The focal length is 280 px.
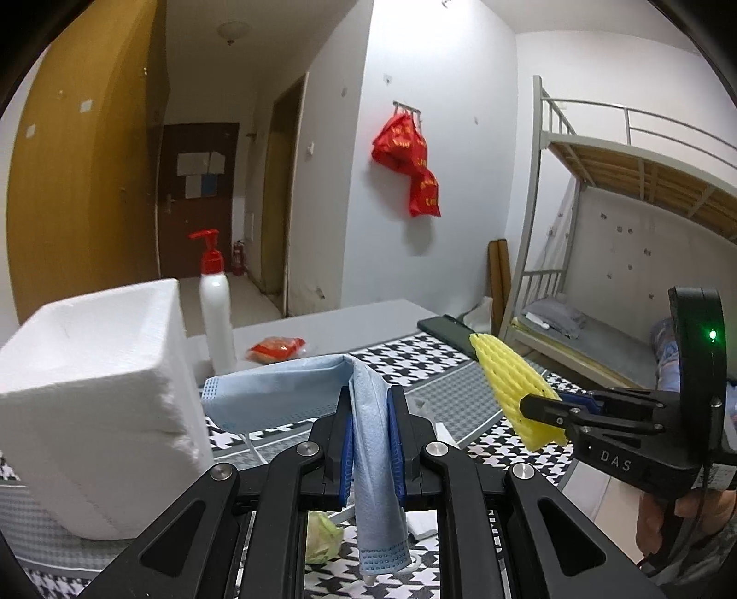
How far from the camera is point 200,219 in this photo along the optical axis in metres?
2.998

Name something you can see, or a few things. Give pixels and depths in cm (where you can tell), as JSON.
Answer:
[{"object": "bunk bed", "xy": [645, 173]}, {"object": "white foam box", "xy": [97, 396]}, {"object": "blue face mask", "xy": [295, 392], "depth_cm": 11.6}]

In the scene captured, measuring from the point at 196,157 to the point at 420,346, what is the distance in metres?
3.754

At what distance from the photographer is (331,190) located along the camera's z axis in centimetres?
144.0

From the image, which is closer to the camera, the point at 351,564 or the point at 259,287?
the point at 351,564

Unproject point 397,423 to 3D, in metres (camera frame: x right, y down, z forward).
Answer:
(0.009, 0.035, 0.091)

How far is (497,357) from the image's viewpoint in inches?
8.40

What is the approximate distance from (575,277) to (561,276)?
12.4cm

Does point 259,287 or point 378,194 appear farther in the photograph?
point 259,287

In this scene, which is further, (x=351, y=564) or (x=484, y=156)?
(x=484, y=156)

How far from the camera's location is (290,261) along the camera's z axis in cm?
208.5

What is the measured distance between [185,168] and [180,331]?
373.5 cm

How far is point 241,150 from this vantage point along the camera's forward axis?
9.607 feet

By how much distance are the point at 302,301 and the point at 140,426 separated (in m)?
1.930

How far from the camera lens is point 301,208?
1.804 m

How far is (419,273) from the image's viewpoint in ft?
5.890

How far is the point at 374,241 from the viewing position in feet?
4.933

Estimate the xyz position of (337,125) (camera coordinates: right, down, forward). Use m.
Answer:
(-0.184, -1.091, 1.303)
